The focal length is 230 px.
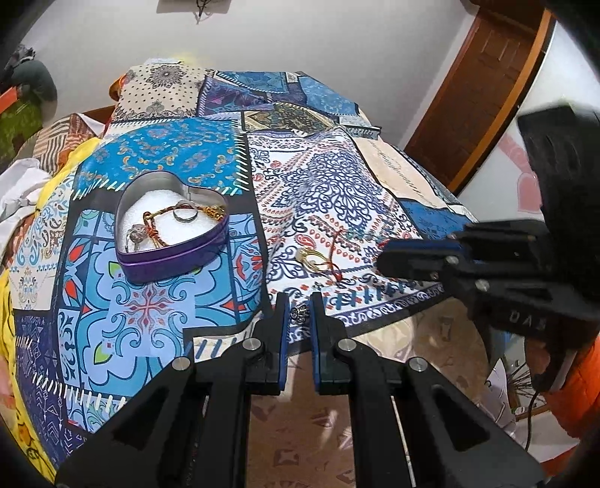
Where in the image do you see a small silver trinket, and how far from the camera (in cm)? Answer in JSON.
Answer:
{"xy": [300, 311], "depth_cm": 12.7}

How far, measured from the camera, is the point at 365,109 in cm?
165.8

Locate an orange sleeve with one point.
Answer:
(578, 379)

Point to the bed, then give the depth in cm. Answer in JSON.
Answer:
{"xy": [158, 308], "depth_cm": 13.5}

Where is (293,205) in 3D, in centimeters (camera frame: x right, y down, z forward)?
(-0.7, -3.4, 21.5)

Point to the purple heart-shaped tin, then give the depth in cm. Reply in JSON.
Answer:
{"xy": [171, 231], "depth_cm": 16.1}

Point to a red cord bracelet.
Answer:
[332,266]

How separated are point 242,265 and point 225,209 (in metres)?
0.048

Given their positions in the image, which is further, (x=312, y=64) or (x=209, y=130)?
(x=312, y=64)

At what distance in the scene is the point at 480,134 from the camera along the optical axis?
1.240 m

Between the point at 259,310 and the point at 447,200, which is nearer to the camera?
the point at 259,310

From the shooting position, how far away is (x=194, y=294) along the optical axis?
0.154m

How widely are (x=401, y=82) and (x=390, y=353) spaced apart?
213.6cm

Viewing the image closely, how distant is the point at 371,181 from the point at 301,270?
17.5 centimetres

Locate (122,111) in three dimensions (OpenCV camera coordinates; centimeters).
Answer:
(-42.5, -31.1, 35.7)

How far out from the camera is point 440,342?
0.122 meters

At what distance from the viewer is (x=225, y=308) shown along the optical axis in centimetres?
15.5

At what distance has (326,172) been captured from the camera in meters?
0.237

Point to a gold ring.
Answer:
(313, 259)

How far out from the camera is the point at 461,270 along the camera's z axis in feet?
0.281

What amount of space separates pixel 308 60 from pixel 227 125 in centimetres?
128.6

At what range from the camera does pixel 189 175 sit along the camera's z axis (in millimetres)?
238
